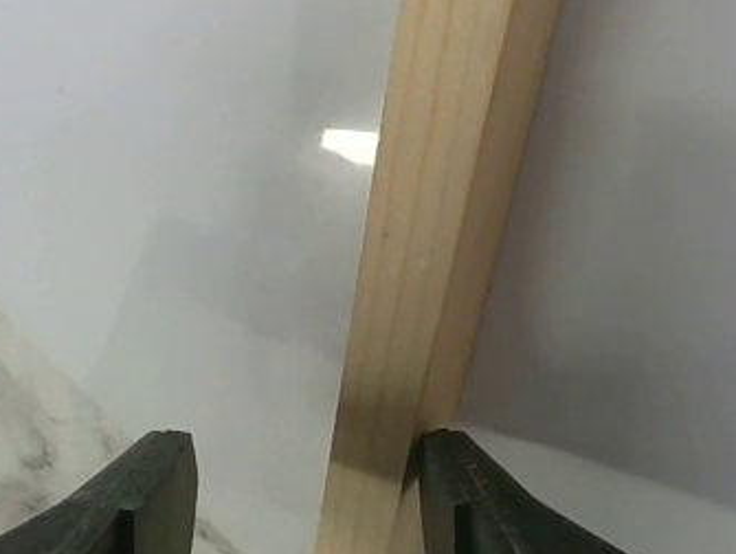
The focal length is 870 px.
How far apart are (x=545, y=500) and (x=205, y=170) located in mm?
91

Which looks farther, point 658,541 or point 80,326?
point 80,326

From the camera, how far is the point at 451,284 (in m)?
0.13

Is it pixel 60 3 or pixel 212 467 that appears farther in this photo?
pixel 212 467

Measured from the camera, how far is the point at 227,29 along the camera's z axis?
154 mm

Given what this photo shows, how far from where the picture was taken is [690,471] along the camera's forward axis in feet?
0.48

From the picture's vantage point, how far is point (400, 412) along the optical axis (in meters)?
0.14

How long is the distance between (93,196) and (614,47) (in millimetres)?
115

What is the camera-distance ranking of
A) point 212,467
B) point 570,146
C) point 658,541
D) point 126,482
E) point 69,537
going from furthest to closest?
point 212,467, point 658,541, point 570,146, point 126,482, point 69,537

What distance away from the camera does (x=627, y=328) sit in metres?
0.14

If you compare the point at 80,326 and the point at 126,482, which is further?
the point at 80,326

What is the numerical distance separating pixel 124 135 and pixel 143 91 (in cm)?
1.2

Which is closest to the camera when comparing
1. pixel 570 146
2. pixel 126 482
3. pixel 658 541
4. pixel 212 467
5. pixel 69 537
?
pixel 69 537

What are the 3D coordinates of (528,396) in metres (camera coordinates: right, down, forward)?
(0.029, 0.022, 0.155)

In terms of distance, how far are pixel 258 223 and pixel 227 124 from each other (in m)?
0.02

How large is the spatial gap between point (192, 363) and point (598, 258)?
3.84 inches

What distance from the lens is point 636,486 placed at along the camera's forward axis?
5.98 inches

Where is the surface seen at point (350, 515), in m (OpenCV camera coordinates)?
(-0.003, 0.044, 0.156)

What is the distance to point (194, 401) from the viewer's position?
0.20 m

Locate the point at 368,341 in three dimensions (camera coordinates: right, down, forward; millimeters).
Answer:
(0, 11, 139)

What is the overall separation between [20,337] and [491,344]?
133 mm

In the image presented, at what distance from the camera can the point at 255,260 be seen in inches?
6.81

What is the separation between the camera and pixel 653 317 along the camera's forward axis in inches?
5.45
